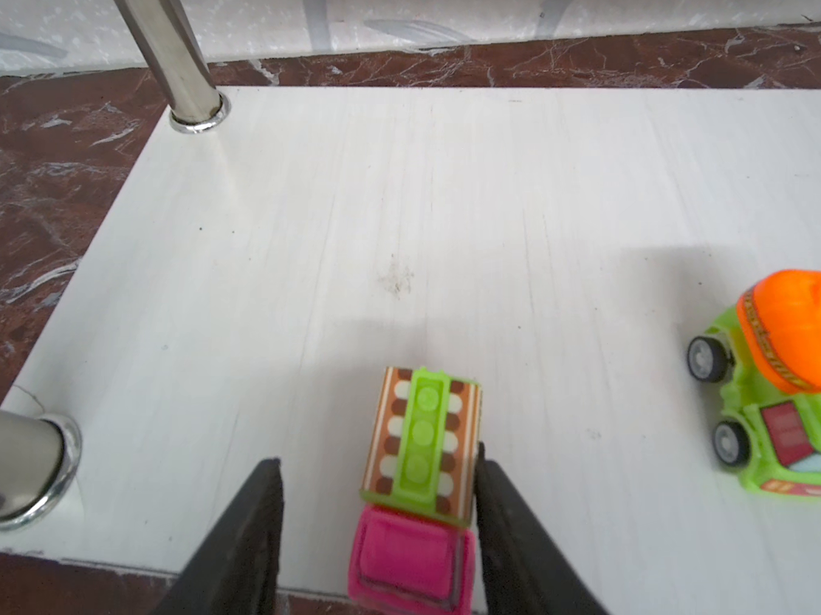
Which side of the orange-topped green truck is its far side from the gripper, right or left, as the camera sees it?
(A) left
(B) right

(B) right

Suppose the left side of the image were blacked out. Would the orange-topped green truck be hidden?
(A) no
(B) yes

(A) no

